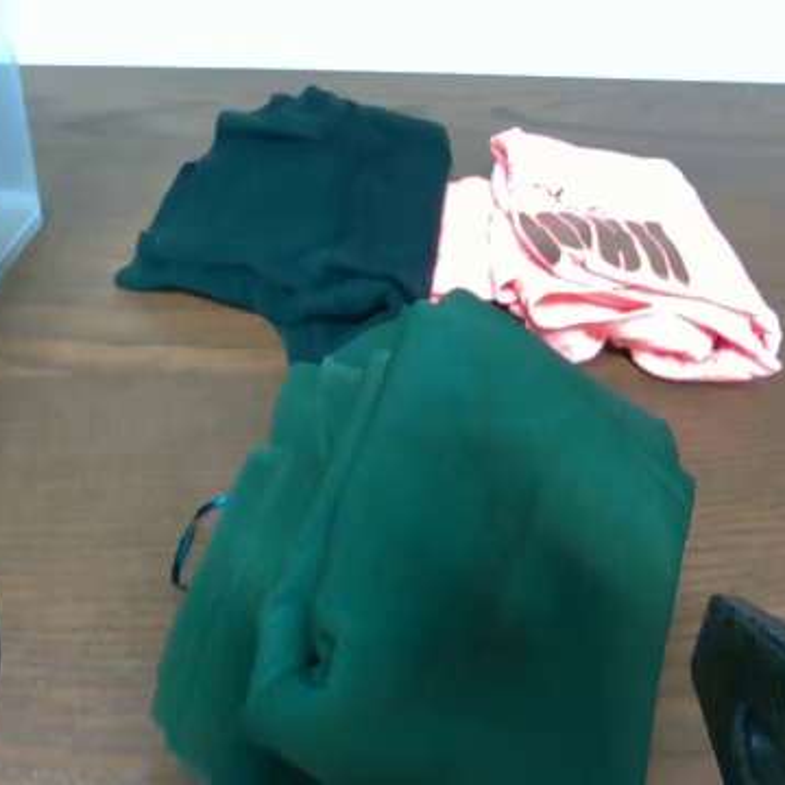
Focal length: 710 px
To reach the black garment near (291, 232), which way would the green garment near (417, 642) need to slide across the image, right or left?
left
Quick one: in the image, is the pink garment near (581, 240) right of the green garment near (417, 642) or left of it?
right
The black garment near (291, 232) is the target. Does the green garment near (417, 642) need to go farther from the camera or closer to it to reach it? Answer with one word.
farther
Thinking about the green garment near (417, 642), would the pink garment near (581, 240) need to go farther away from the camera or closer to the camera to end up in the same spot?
closer
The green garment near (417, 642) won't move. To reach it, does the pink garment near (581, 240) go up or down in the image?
down
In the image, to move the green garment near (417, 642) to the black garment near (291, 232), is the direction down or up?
up
